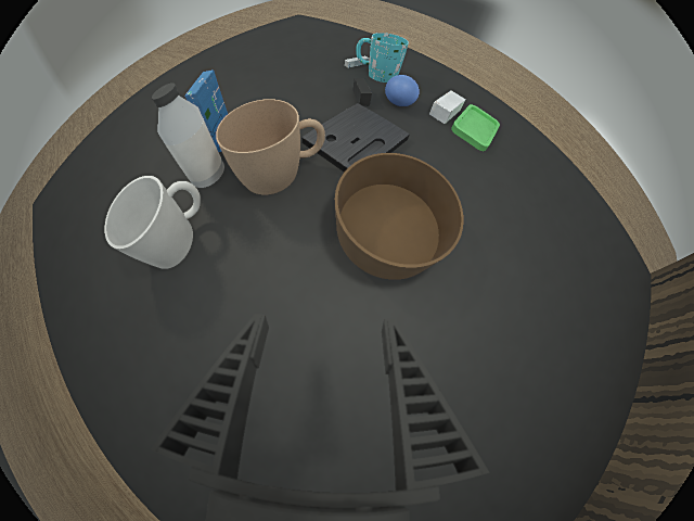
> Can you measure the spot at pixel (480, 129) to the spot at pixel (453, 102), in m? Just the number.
0.08
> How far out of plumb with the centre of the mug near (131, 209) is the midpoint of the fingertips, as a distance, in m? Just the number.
0.25
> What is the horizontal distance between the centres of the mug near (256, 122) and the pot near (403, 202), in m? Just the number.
0.19
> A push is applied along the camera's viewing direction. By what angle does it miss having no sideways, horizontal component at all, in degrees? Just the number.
20
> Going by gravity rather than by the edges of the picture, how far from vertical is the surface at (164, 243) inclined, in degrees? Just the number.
4
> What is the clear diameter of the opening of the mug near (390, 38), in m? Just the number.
0.07
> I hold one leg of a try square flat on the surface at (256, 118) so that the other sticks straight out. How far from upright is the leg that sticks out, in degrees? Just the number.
88
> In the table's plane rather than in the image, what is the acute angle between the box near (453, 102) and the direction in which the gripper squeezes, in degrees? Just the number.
51
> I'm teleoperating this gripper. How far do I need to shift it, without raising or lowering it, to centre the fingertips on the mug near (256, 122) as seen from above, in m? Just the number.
0.23
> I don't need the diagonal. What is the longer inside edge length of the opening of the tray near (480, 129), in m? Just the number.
0.11
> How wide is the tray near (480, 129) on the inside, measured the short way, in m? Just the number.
0.06
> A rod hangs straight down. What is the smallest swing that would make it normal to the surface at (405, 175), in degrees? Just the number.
86
